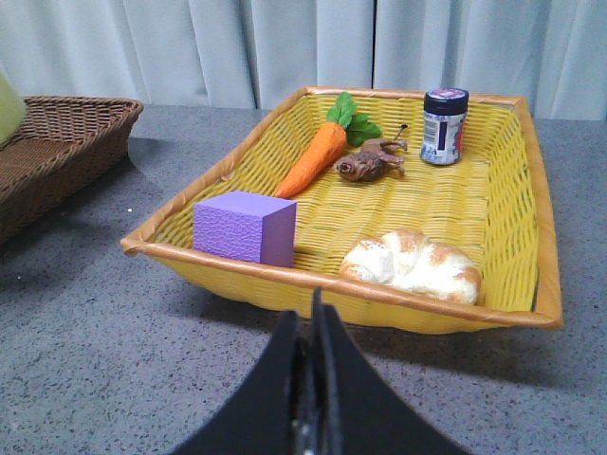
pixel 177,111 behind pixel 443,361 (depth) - 49.2 centimeters
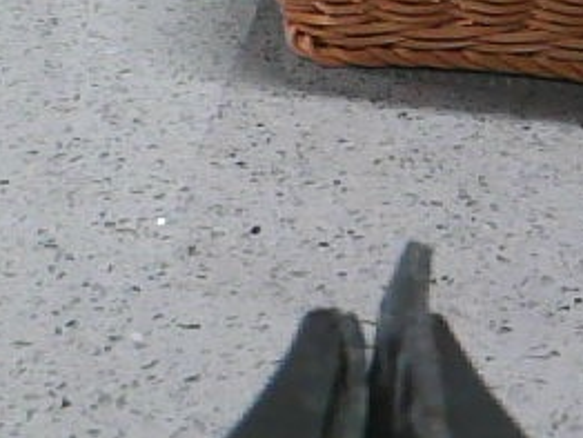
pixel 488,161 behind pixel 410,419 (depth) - 18.9 centimeters
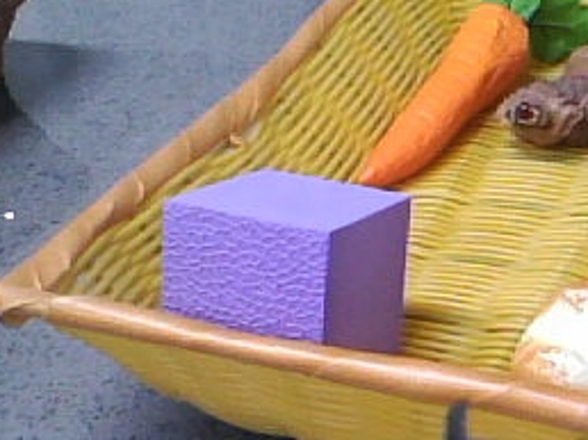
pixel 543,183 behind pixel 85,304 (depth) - 16.1 centimeters
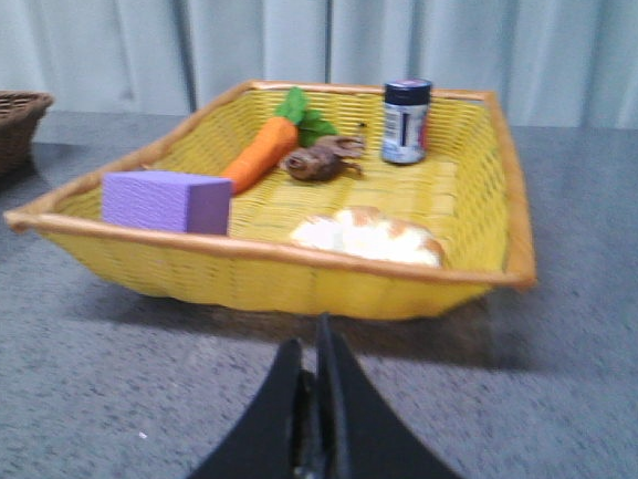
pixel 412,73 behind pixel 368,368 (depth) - 40.6 centimeters
